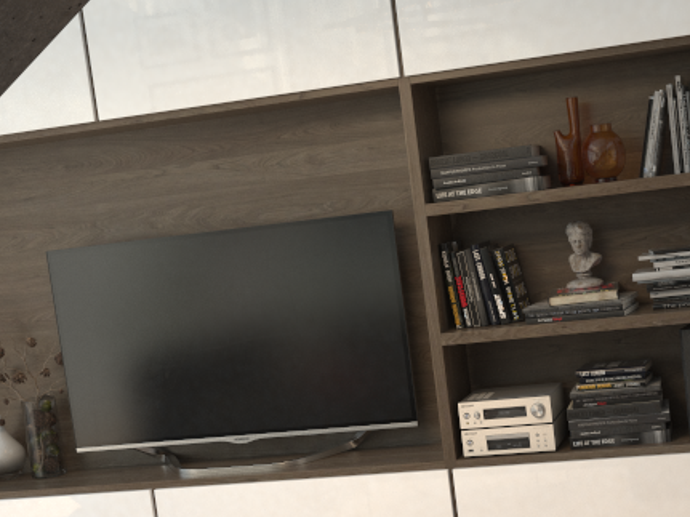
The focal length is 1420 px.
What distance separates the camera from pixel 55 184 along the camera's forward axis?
4973mm

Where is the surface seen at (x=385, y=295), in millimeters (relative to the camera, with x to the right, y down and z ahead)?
(128, 118, 4513)

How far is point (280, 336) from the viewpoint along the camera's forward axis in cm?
463

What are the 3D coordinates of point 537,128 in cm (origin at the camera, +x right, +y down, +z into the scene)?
(60, -40, 446)

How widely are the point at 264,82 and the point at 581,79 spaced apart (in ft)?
3.20

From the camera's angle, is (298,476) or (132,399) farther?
(132,399)

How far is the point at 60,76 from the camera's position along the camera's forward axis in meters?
4.57

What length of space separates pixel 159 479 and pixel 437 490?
0.95 metres

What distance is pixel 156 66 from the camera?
447cm

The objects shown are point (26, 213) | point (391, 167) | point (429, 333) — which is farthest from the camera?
point (26, 213)

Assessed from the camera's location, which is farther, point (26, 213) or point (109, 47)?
point (26, 213)

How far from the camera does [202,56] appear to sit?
4421mm

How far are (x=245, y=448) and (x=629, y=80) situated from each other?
1.77 m

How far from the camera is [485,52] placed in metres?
4.16

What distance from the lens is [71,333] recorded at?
4855 millimetres

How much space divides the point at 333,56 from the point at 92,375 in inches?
55.3

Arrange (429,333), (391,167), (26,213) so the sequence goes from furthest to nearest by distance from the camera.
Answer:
(26,213), (391,167), (429,333)

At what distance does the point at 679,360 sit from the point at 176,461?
5.62 feet

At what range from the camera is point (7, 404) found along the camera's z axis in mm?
4872

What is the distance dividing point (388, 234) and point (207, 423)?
0.90m

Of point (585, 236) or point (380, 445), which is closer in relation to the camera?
point (585, 236)

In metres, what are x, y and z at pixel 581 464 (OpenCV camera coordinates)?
(0.71, 0.61, 4.17)

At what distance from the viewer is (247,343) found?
15.3 ft
